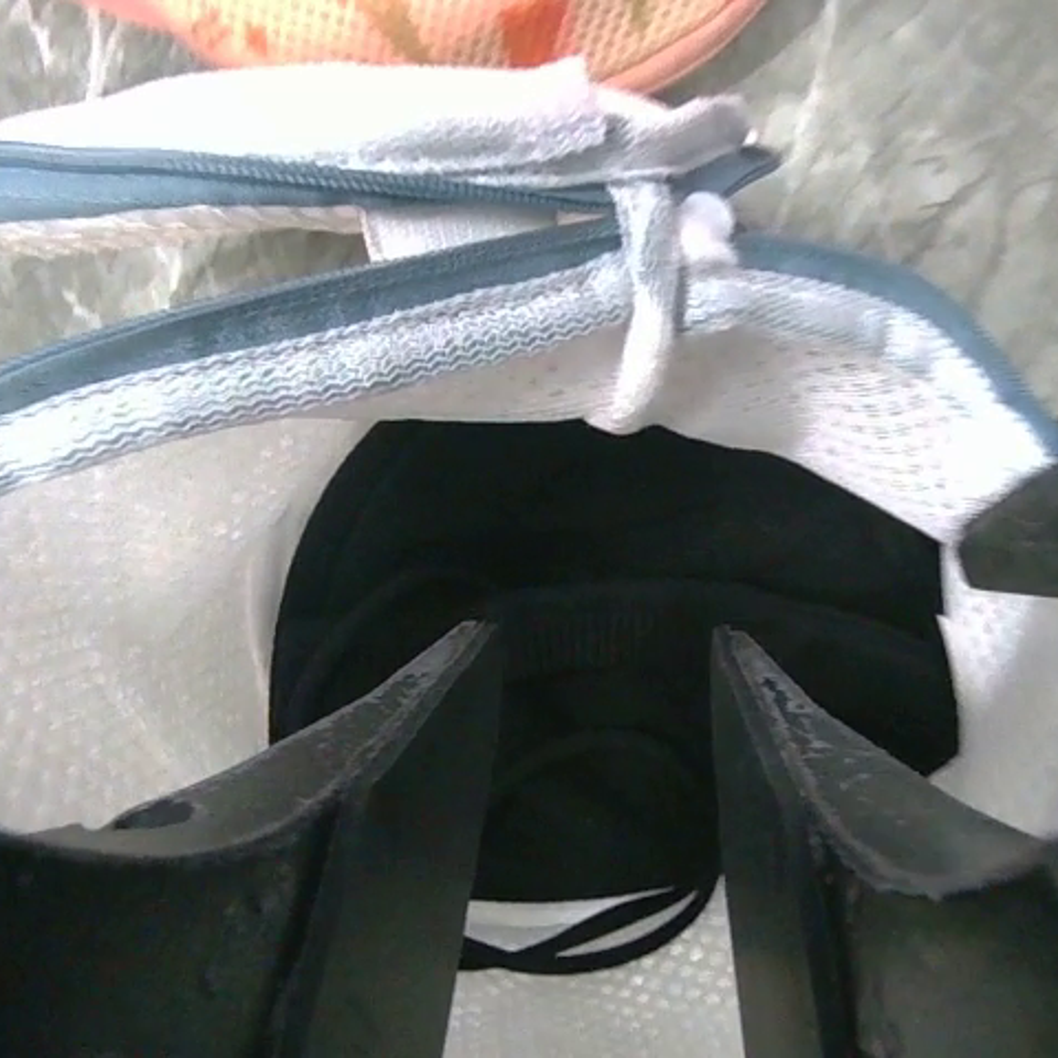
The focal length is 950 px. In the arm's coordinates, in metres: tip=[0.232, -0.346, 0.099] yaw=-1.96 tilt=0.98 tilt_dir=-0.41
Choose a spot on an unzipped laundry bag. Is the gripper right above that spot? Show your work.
Unzipped laundry bag: pixel (42, 662)
Going straight down, the gripper lands at: (607, 640)
Error right in the image ~ -0.079 m
Error up in the image ~ -0.003 m
Image right, in the arm's axes = (cos(yaw), sin(yaw)) = (cos(-1.96), sin(-1.96)) = (-0.379, -0.925)
Image up, in the arm's axes = (-sin(yaw), cos(yaw)) = (0.925, -0.379)
Move = error right * image right + error up * image up = -0.079 * (-0.379, -0.925) + (-0.003) * (0.925, -0.379) = (0.027, 0.074) m
Target = tip + move = (0.232, -0.346) + (0.027, 0.074) = (0.259, -0.272) m
Distance to move = sqrt(0.027**2 + 0.074**2) = 0.079 m
Lined up (within 0.02 m)? 0.079 >= 0.02, so no
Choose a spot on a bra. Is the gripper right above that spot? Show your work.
Bra: pixel (594, 519)
Going straight down, the gripper lands at: (607, 640)
Error right in the image ~ -0.003 m
Error up in the image ~ 0.027 m
Image right, in the arm's axes = (cos(yaw), sin(yaw)) = (cos(-1.96), sin(-1.96)) = (-0.379, -0.925)
Image up, in the arm's axes = (-sin(yaw), cos(yaw)) = (0.925, -0.379)
Move = error right * image right + error up * image up = -0.003 * (-0.379, -0.925) + 0.027 * (0.925, -0.379) = (0.026, -0.007) m
Target = tip + move = (0.232, -0.346) + (0.026, -0.007) = (0.258, -0.353) m
Distance to move = sqrt(0.026**2 + (-0.007)**2) = 0.027 m
Lined up (within 0.02 m)? 0.027 >= 0.02, so no
